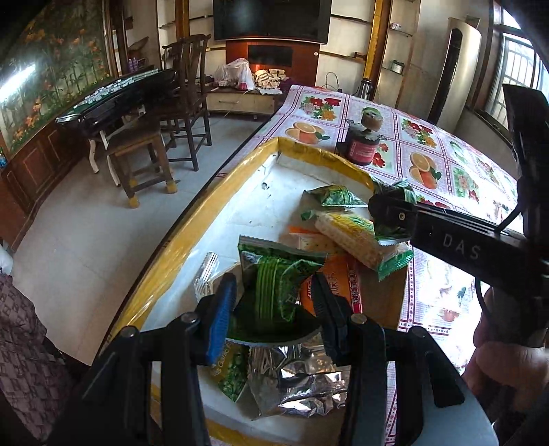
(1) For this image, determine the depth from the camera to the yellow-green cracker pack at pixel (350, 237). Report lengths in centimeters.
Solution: Looks like 17 centimeters.
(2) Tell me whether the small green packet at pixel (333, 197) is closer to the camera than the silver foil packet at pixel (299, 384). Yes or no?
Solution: no
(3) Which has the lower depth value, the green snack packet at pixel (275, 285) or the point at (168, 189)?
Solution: The green snack packet at pixel (275, 285), it seems.
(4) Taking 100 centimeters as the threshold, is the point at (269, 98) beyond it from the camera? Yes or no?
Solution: yes
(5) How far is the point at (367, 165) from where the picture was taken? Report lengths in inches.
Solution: The camera is 13 inches from the point at (367, 165).
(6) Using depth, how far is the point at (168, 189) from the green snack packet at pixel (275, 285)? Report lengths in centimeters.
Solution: approx 143 centimeters
